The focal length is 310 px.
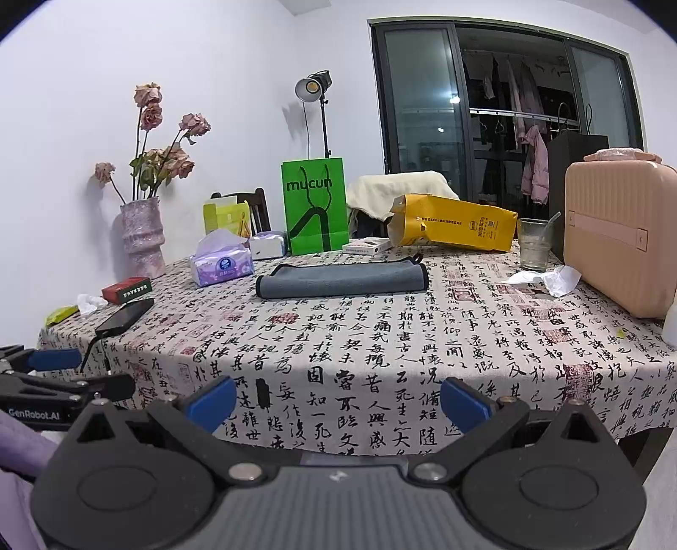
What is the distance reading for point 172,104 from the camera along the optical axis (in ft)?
2.97

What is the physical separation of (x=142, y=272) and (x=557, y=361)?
982 millimetres

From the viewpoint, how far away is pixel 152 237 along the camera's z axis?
0.79 metres

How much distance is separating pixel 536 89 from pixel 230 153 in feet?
11.30

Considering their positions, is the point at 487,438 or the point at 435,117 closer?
the point at 487,438

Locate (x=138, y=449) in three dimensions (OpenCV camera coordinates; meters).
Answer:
(-0.045, 0.032, 0.053)

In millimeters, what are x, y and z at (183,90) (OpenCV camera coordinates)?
(-641, -870, 940)

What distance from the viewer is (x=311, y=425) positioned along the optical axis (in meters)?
0.35

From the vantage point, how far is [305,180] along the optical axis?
83.0 centimetres

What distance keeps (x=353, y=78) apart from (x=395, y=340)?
228.2 centimetres

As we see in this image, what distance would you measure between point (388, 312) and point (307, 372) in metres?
0.17

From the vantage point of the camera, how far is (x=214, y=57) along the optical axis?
1.07 metres

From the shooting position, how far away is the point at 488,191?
3.11 meters

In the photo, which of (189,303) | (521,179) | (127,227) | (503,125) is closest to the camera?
(189,303)

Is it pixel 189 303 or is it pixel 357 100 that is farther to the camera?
pixel 357 100

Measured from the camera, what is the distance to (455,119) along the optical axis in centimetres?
199.9

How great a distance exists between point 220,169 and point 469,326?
1.32 meters

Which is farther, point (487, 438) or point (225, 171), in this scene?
point (225, 171)

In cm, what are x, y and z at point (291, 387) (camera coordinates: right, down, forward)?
(-5.4, 9.2, 33.7)

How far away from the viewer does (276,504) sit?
0.05m

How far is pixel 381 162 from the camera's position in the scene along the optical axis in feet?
7.00

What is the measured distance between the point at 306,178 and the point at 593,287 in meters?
0.76

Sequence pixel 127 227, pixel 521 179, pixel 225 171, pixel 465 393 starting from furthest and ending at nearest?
1. pixel 521 179
2. pixel 225 171
3. pixel 127 227
4. pixel 465 393
